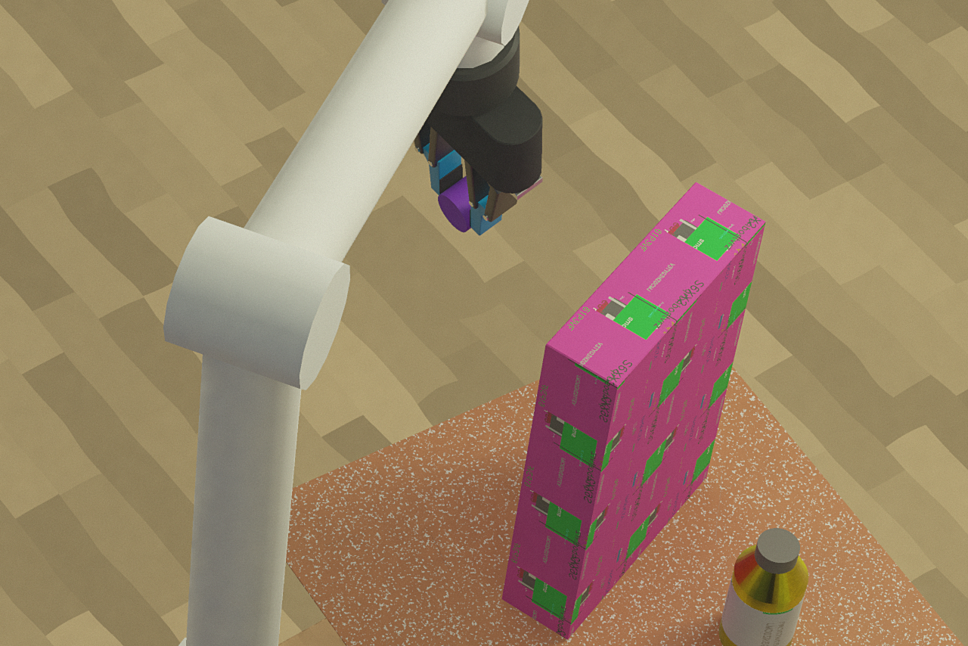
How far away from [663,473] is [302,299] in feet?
2.141

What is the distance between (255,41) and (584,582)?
1392 mm

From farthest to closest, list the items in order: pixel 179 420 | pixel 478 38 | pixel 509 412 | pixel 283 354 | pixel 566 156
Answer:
pixel 566 156
pixel 179 420
pixel 509 412
pixel 478 38
pixel 283 354

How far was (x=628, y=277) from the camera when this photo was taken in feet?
8.417

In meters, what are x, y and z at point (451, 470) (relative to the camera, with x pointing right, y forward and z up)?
(-0.024, 2.812, -0.108)

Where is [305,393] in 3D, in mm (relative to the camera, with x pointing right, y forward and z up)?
(-171, 3668, -67)

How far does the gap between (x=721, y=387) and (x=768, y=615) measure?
17.0 cm

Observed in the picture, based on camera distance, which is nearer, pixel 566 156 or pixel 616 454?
pixel 616 454

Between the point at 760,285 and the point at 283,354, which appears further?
the point at 760,285

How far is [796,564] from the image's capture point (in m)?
2.672

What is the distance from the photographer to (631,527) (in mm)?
2718

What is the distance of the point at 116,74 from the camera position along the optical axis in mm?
3910

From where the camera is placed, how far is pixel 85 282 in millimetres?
3730

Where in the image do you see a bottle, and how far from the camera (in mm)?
(765, 592), 2668 mm

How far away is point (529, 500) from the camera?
264.4cm

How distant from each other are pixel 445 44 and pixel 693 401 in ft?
1.431

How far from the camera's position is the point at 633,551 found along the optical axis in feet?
9.040

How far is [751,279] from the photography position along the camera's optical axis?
2.655m
